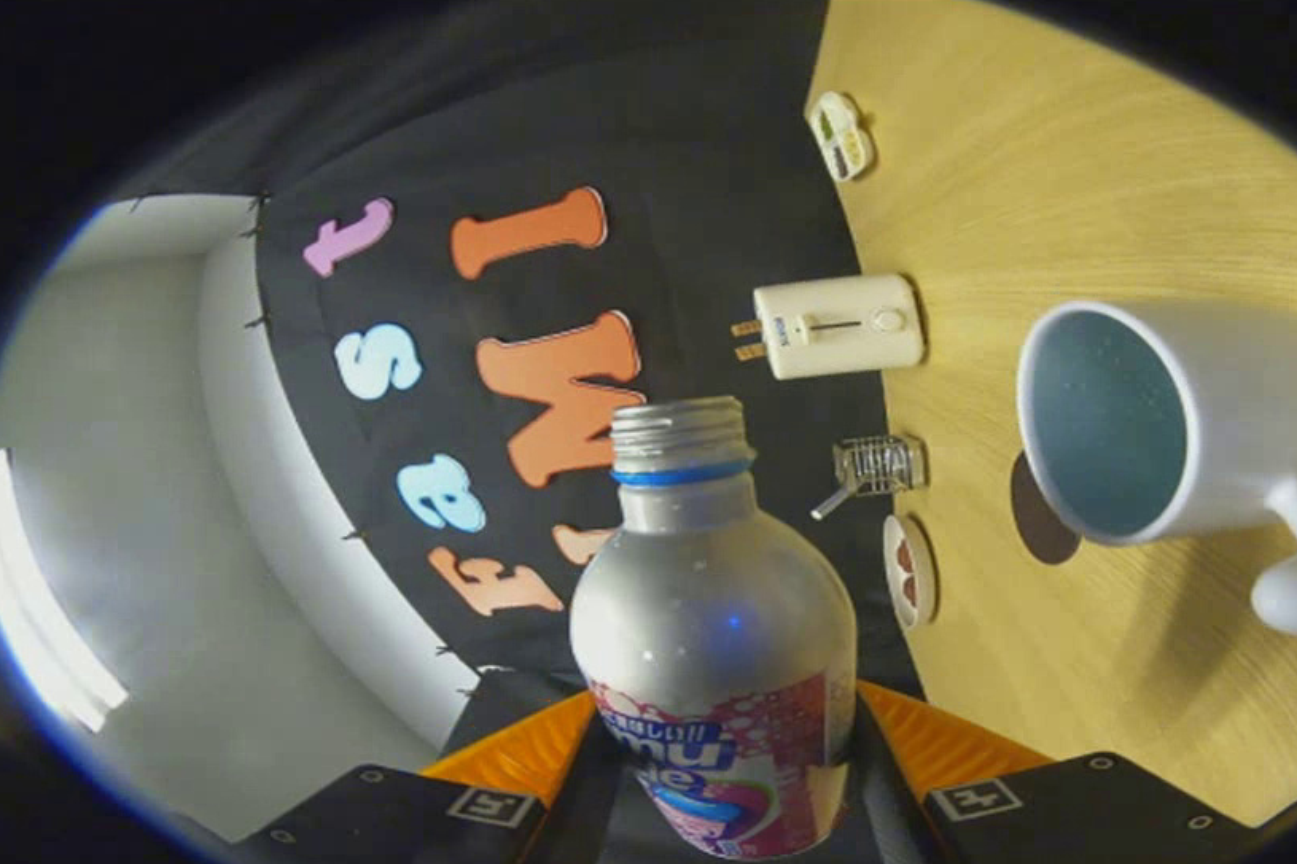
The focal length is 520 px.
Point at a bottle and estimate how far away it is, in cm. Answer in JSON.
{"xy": [713, 634], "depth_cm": 9.5}
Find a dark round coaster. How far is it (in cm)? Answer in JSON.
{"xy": [1046, 535], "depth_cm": 31.6}
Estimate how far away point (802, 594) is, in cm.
10.2
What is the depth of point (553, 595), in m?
1.237
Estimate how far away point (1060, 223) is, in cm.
17.9
